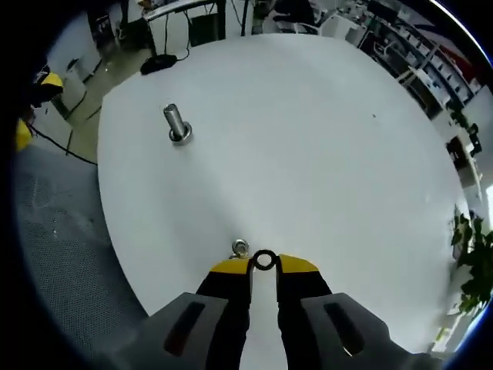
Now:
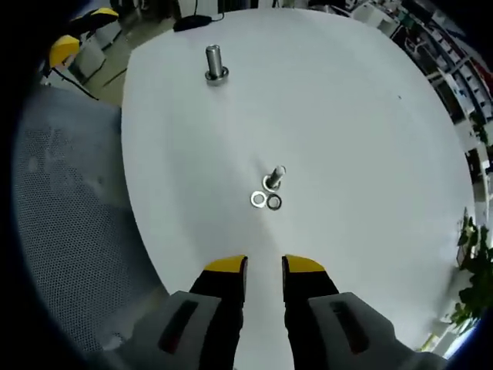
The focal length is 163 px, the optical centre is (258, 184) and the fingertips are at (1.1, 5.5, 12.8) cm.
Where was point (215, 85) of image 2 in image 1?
[180, 144]
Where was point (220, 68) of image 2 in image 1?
[183, 127]
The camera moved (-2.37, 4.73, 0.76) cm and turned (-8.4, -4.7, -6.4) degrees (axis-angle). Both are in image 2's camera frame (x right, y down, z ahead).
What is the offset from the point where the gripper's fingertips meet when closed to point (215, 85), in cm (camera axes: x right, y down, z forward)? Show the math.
Same point in image 1: (180, 144)
Lens distortion: too large to triangulate
Depth ≈ 20.9 cm
Right of the camera ≈ -6.5 cm
Down from the camera ≈ -15.1 cm
From the fingertips = (right, down, depth) - fingertips = (-6.5, -15.1, 20.9) - (1.1, 5.5, 12.8) = (-7.6, -20.6, 8.1) cm
Between the fingers? no
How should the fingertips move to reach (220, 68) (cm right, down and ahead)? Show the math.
Same point in image 1: (183, 127)
Lens distortion: too large to triangulate
Depth ≈ 18.7 cm
Right of the camera ≈ -5.4 cm
Down from the camera ≈ -16.6 cm
From the fingertips = (right, down, depth) - fingertips = (-5.4, -16.6, 18.7) - (1.1, 5.5, 12.8) = (-6.5, -22.1, 5.9) cm
Between the fingers? no
